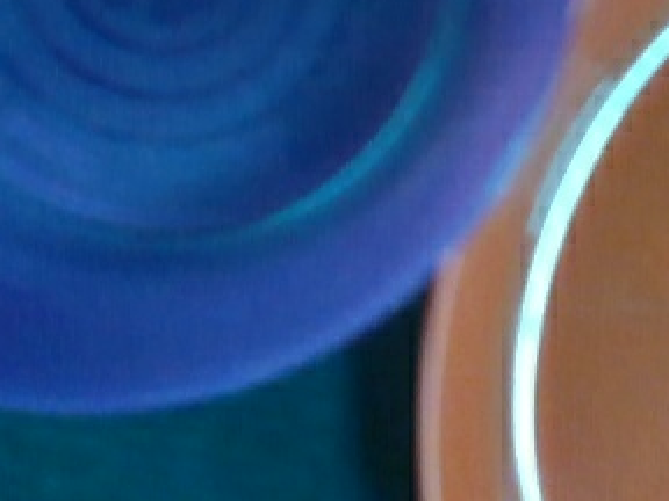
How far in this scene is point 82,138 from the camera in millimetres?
212

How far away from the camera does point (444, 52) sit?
204 mm

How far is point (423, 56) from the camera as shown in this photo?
0.673ft

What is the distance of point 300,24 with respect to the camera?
0.208 metres

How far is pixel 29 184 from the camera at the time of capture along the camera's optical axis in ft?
0.696

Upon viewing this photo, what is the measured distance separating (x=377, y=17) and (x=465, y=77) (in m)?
0.016

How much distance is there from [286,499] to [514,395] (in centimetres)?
3.7

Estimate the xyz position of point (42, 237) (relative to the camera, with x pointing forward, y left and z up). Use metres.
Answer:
(0.210, 0.042, 0.002)

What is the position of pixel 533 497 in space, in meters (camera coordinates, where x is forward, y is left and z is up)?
(0.206, -0.029, -0.036)

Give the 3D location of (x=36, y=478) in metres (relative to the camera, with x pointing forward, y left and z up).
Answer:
(0.218, 0.043, -0.033)

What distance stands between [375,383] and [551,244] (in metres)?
0.033

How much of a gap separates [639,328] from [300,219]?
5.2 centimetres

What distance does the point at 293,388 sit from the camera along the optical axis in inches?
8.37

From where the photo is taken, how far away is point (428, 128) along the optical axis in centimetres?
20.4

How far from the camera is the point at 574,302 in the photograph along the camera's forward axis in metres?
0.204

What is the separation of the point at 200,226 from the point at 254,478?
38mm

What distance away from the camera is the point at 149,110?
0.693 ft

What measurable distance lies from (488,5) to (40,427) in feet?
0.299
